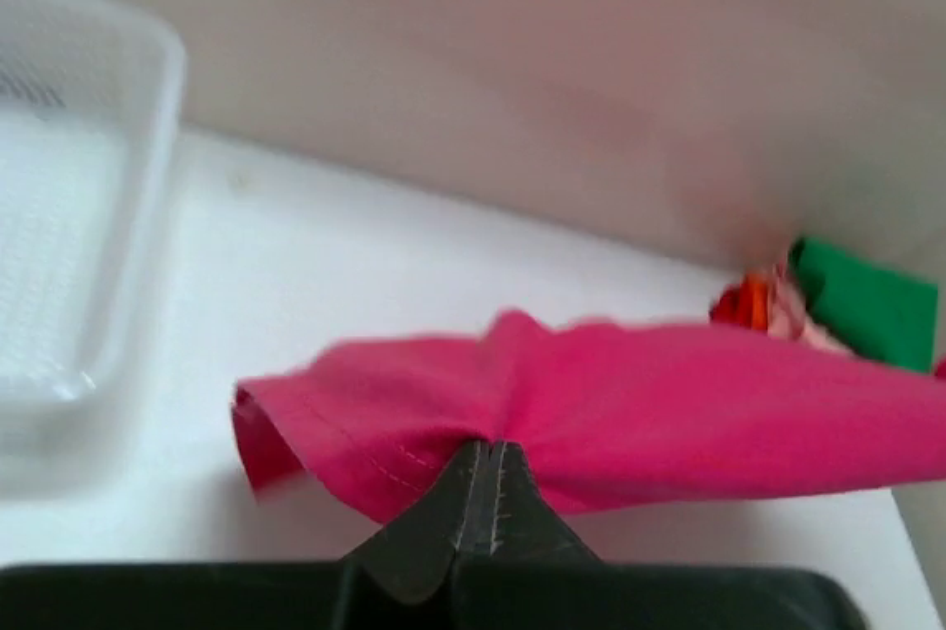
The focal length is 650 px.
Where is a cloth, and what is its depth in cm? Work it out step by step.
Position in the image: (882, 310)
Endpoints: (797, 281), (934, 334)
Size in the image = sqrt((934 - 797)^2 + (334 - 281)^2) = 147 px
Actual size: about 18.4 cm
Distance = focal length * actual size / size in the image = 650 * 18.4 / 147 = 81.4 cm
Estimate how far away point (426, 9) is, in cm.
54.2
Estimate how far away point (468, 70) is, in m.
0.596
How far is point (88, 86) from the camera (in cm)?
55.2
